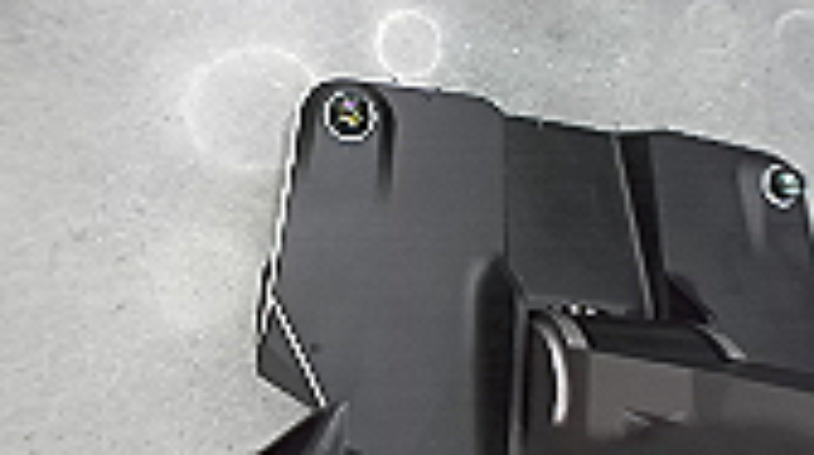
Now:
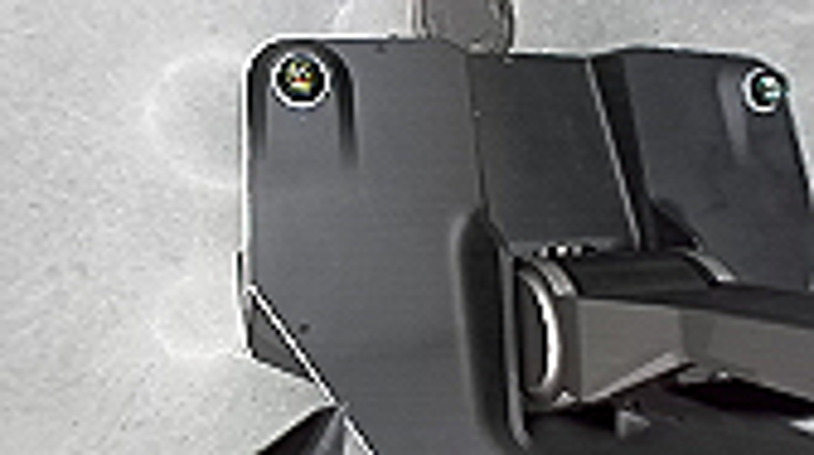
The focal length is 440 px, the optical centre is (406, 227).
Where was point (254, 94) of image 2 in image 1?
[306, 123]
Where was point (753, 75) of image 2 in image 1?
[772, 170]
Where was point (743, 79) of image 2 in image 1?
[763, 173]
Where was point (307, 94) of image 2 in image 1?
[353, 129]
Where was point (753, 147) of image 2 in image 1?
[769, 238]
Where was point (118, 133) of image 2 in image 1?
[166, 145]
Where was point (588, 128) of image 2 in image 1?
[610, 198]
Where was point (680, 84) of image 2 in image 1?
[702, 169]
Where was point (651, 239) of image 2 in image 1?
[665, 311]
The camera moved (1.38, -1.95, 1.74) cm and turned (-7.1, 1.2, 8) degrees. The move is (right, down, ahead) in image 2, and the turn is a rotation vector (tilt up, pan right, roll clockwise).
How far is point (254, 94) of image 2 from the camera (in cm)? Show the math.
In image 1: (306, 123)
Lens distortion: small
Corrected for the turn = (306, 123) rotated by (7.1, -1.2, -8) degrees = (274, 79)
Parallax in x = 274 - 254 = 20 px
Pixels from centre = 274 - 406 = -132 px
Depth = (focal length * move right - pixels from centre * move ahead) / parallax = (440 * 1.38 - (-132) * 1.74) / 20 = (607.2 - (-229.68)) / 20 = 836.88 / 20 = 41.8 cm
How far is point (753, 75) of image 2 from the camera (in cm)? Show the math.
In image 1: (772, 170)
Lens distortion: small
Corrected for the turn = (772, 170) rotated by (7.1, -1.2, -8) degrees = (752, 64)
Parallax in y = 64 - 75 = -11 px
Pixels from centre = 64 - 227 = -163 px
Depth = (focal length * move down - pixels from centre * move ahead) / parallax = (440 * (-1.95) - (-163) * 1.74) / (-11) = (-858 - (-283.62)) / (-11) = -574.38 / (-11) = 52.2 cm
